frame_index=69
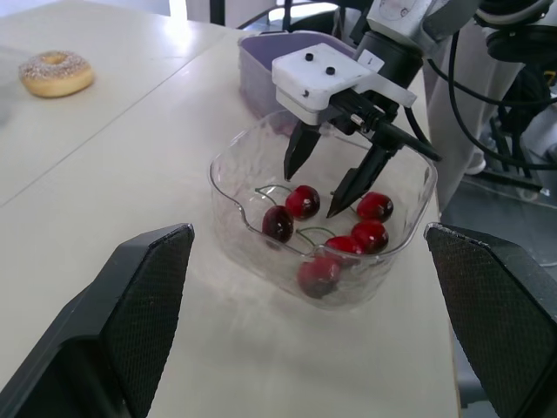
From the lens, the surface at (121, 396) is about 62 mm away.
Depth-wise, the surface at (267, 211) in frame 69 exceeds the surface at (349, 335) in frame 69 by 50 mm.
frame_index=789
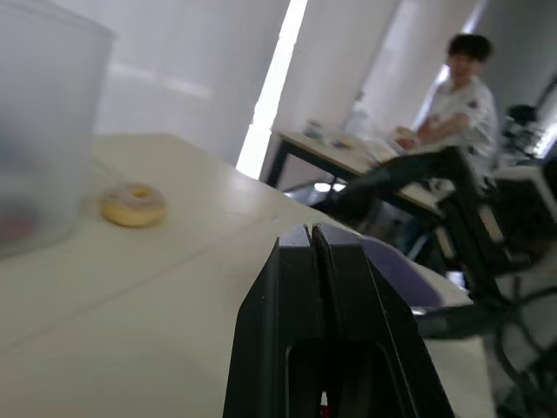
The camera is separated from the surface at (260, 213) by 628 mm.
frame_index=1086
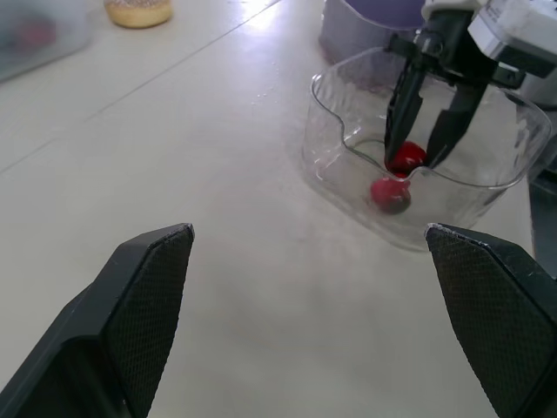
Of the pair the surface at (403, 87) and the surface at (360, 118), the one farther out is the surface at (360, 118).
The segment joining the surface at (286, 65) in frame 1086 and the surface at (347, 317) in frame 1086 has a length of 320 mm.
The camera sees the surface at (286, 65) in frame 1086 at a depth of 415 mm.
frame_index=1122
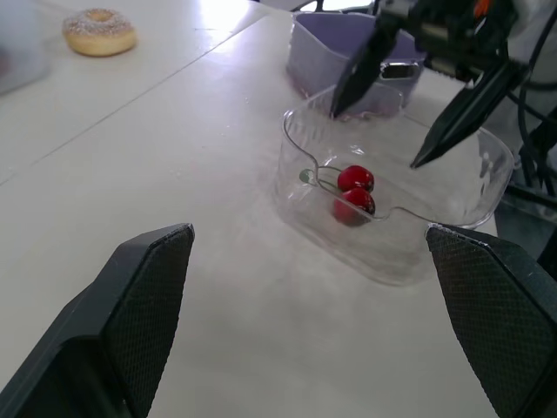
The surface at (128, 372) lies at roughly 62 mm from the camera.
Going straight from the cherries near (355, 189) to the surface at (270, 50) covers 340 mm.
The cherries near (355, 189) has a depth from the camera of 282 mm.
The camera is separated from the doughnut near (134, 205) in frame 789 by 440 mm.
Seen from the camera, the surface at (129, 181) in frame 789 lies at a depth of 549 mm.
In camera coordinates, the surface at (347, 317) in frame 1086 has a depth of 206 mm.
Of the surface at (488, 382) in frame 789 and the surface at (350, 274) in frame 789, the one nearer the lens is the surface at (350, 274) in frame 789.
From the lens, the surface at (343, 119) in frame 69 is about 254 mm away.
